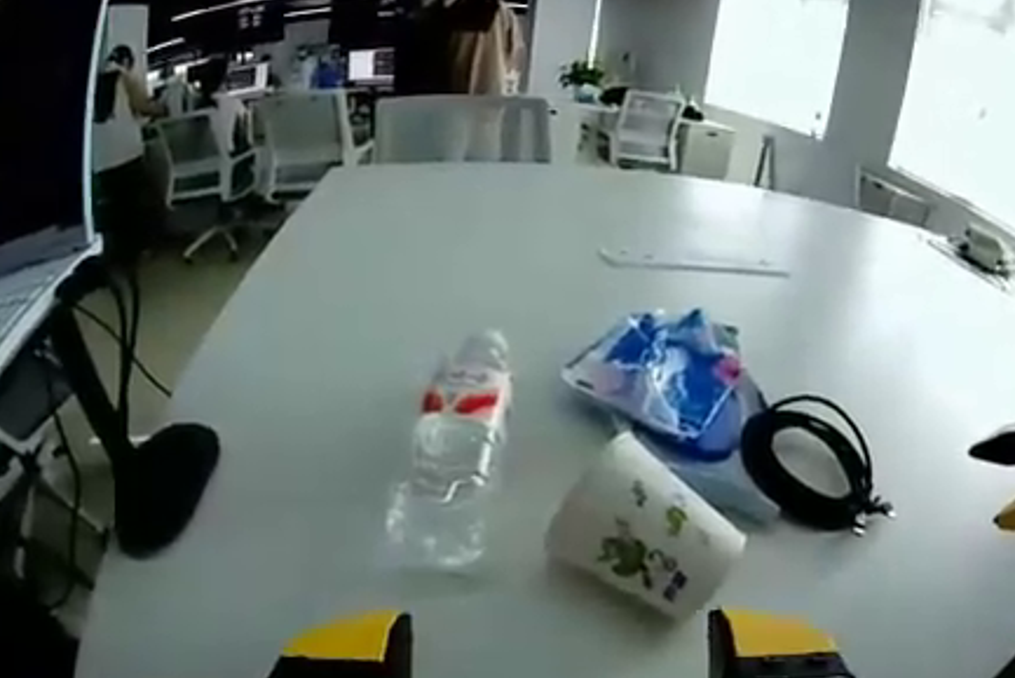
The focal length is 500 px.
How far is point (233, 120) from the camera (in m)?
1.97
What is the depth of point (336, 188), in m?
0.80
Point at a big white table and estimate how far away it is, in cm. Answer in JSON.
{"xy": [570, 310], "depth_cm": 47.6}
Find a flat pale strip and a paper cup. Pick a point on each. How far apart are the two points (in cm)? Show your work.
Flat pale strip: at (692, 261), depth ~ 63.0 cm
Paper cup: at (638, 524), depth ~ 21.3 cm
Offset across the image ~ 27.9 cm
Depth offset = 63.0 - 21.3 = 41.7 cm
Total distance = sqrt(offset across the image**2 + depth offset**2) = sqrt(27.9**2 + 41.7**2) = 50.2 cm
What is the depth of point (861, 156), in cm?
241.4
